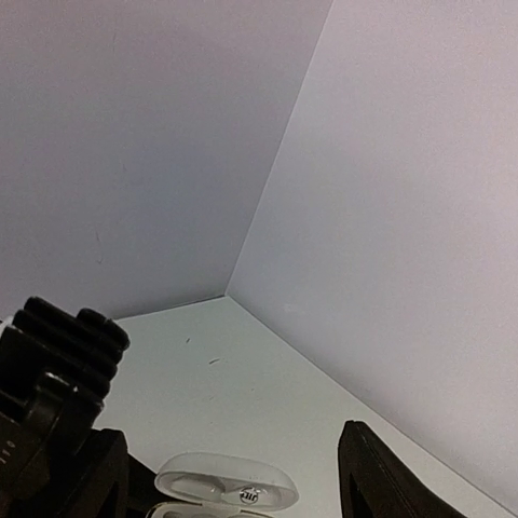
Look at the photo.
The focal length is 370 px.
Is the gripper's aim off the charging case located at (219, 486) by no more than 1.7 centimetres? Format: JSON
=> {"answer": false}
